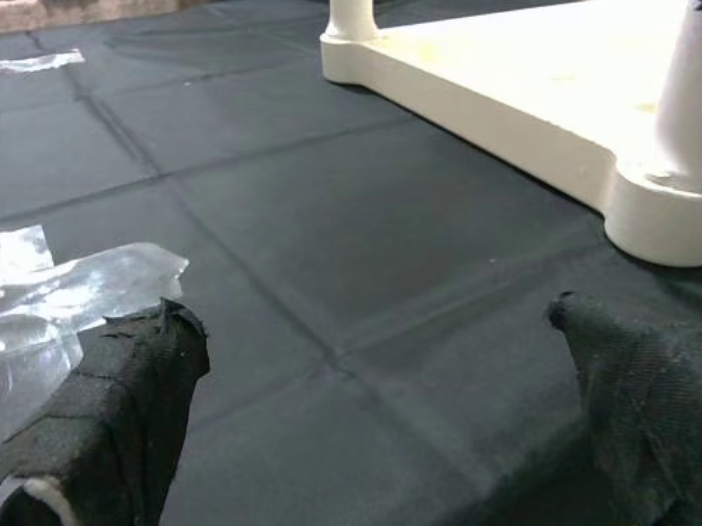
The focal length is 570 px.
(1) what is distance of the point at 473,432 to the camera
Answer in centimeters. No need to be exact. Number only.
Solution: 18
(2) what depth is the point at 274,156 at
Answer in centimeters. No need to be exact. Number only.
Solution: 37
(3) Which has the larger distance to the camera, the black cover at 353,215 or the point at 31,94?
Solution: point at 31,94
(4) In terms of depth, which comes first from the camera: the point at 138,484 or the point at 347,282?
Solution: point at 138,484
